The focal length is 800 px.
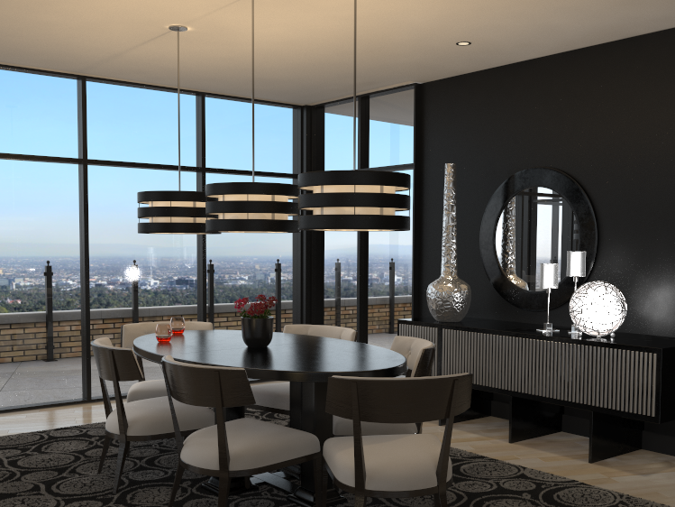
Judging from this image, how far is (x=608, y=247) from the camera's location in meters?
5.46

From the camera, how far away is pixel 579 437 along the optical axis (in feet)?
18.2

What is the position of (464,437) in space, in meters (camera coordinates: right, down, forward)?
(0.89, 1.30, 5.52)

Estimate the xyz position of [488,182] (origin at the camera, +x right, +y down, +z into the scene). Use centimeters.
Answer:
(120, -55, 630)

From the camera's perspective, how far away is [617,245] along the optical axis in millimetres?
5403

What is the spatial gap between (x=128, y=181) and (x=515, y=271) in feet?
11.1

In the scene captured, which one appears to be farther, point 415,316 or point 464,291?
point 415,316

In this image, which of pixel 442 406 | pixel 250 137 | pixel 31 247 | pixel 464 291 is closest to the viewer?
pixel 442 406

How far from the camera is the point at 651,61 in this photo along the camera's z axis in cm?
523

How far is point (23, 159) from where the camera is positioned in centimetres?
640

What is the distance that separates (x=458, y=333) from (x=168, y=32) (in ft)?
9.42

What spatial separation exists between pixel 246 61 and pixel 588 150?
2616 millimetres

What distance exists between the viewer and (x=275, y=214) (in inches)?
173

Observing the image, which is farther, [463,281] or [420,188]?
[420,188]

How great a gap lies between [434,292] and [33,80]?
362cm

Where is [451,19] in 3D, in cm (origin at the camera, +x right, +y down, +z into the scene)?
(71, -144, 498)

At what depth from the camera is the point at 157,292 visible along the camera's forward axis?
23.5ft

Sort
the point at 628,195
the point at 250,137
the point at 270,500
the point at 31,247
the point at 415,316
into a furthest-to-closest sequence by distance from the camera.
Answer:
the point at 250,137
the point at 415,316
the point at 31,247
the point at 628,195
the point at 270,500

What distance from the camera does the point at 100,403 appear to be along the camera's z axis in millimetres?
6693

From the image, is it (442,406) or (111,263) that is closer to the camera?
(442,406)

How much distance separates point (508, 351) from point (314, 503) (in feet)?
6.61

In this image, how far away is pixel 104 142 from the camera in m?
6.86

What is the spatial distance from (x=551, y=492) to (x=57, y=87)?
16.3 ft
